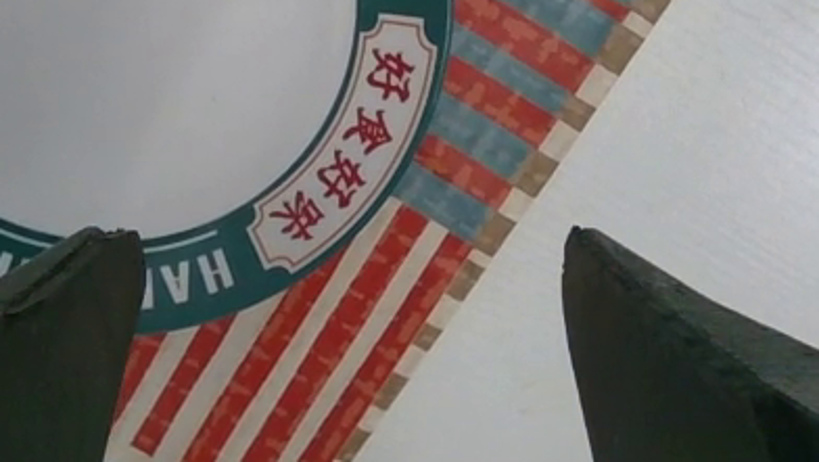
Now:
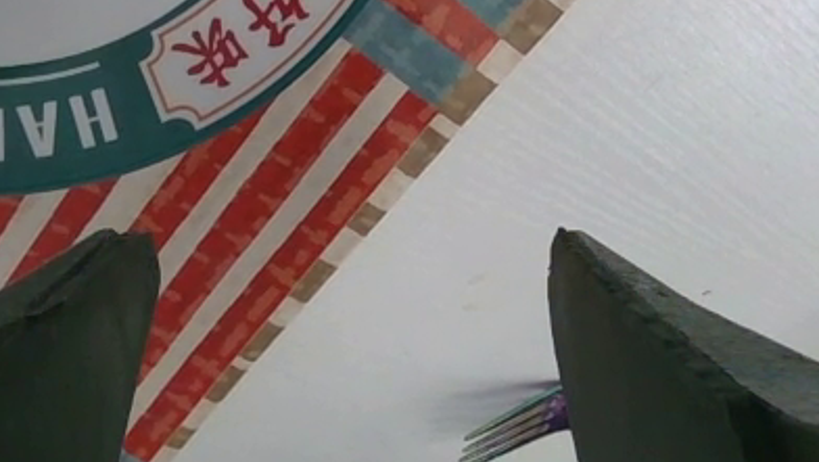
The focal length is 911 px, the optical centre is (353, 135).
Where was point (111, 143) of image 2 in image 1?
[229, 288]
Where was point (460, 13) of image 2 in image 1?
[480, 170]
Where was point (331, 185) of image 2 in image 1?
[397, 311]
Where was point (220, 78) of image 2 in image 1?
[305, 234]
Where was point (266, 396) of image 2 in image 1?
out of view
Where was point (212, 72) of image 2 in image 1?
[299, 230]
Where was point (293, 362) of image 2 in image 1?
out of view
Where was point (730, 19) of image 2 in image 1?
[698, 156]
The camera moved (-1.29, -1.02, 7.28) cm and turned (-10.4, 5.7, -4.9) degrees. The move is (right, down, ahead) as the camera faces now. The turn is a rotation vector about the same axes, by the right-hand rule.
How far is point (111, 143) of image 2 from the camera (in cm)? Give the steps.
Same point in image 1: (229, 288)
Lens distortion: small
Without the rotation = (229, 288) rotated by (10.4, -5.7, 4.9) degrees = (131, 108)
Parallax in y = 108 − 143 = -35 px
Pixels from centre = 108 − 135 = -27 px
Depth = (focal length × move down − pixels from centre × move ahead) ÷ parallax = (911 × (-1.02) − (-27) × 7.28) ÷ (-35) = (-929.22 − (-196.56)) ÷ (-35) = -732.66 ÷ (-35) = 20.9 cm
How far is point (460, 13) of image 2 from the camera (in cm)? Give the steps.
Same point in image 1: (480, 170)
Lens distortion: small
Without the rotation = (480, 170) rotated by (10.4, -5.7, 4.9) degrees = (393, 11)
Parallax in x = 393 − 460 = -67 px
Pixels from centre = 393 − 353 = 40 px
Depth = (focal length × move right − pixels from centre × move ahead) ÷ parallax = (911 × (-1.29) − 40 × 7.28) ÷ (-67) = (-1175.19 − 291.2) ÷ (-67) = -1466.39 ÷ (-67) = 21.9 cm
